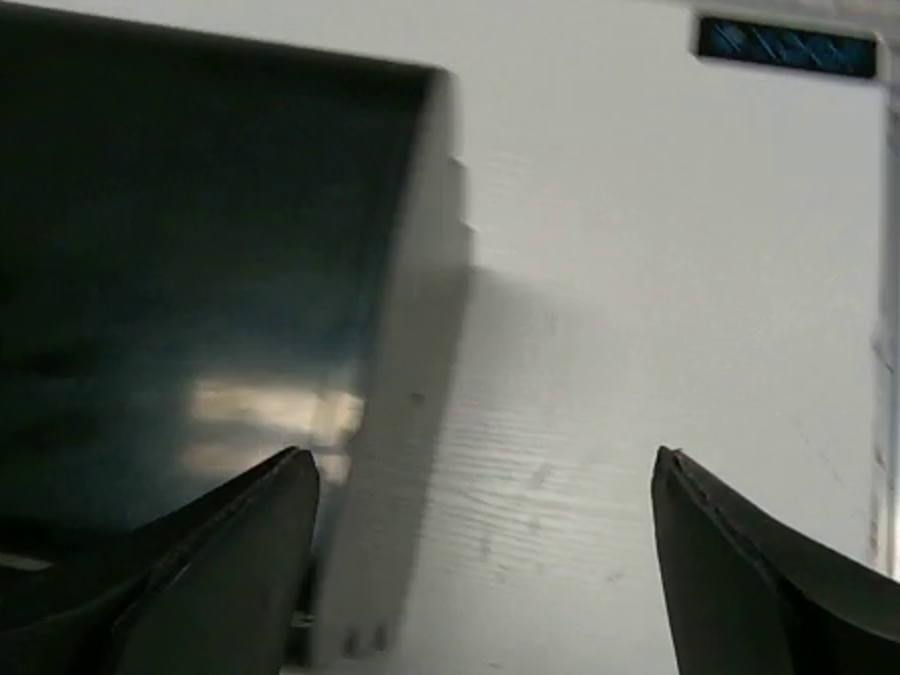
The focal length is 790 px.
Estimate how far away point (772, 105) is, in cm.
45.0
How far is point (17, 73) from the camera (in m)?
0.24
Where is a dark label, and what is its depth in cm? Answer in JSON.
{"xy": [728, 39], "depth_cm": 46.1}
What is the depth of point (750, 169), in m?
0.44
